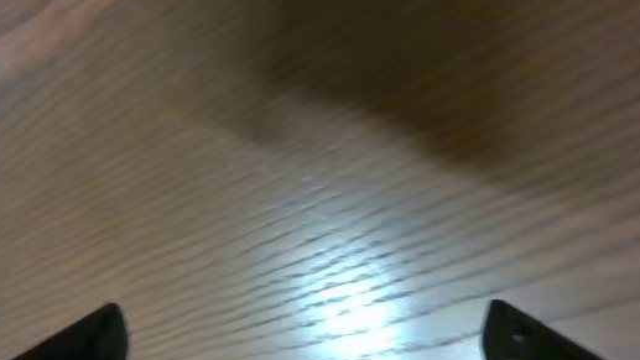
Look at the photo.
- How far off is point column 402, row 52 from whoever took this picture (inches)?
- 5.2 in
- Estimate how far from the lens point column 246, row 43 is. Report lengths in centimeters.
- 14.0 cm
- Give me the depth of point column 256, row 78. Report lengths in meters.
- 0.142 m
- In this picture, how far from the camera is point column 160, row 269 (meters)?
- 0.168 m
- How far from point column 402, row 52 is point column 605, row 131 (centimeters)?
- 6.6 cm
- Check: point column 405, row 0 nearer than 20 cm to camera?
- yes
